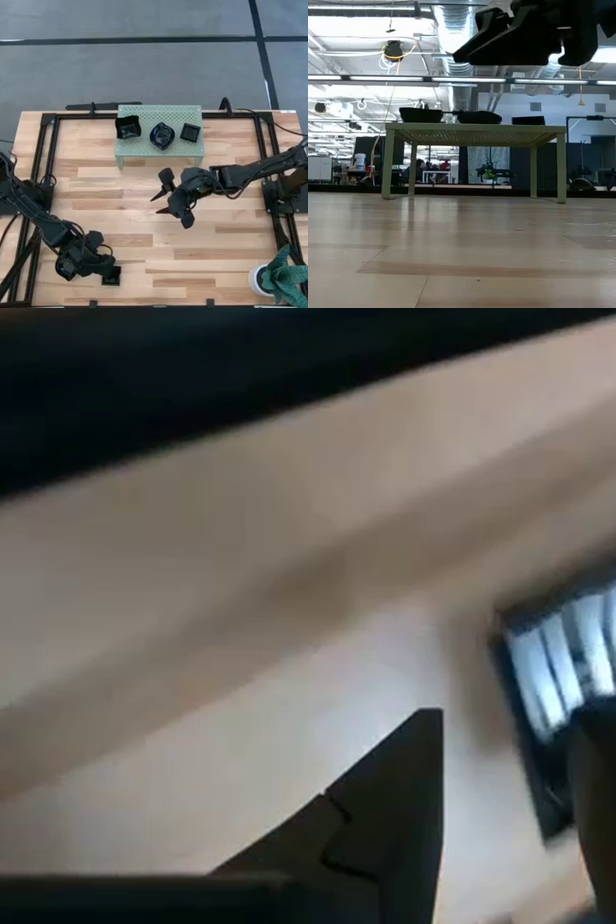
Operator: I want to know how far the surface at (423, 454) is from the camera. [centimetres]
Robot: 10.7 centimeters
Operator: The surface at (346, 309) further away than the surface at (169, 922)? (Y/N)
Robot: Y
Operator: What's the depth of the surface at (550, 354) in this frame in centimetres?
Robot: 10.5 centimeters
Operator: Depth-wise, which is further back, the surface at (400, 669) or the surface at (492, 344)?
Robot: the surface at (400, 669)
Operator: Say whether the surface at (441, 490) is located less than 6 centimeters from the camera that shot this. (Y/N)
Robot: N
